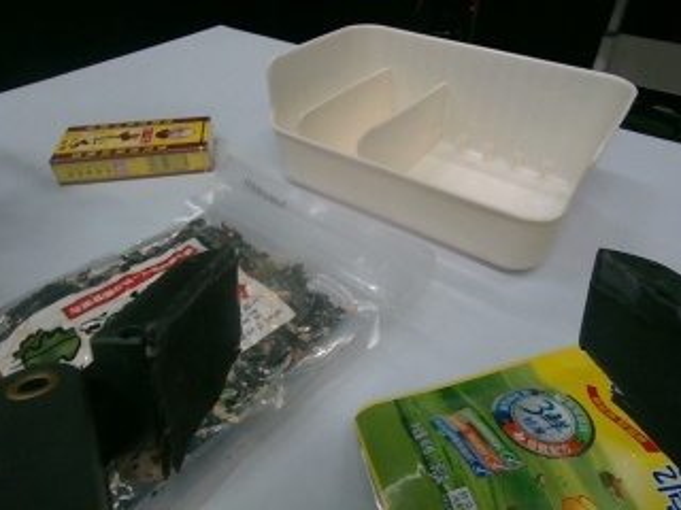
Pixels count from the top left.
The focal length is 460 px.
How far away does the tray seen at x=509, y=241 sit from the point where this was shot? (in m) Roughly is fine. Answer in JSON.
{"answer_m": 0.28}

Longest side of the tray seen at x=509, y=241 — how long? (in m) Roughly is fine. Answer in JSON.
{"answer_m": 0.25}

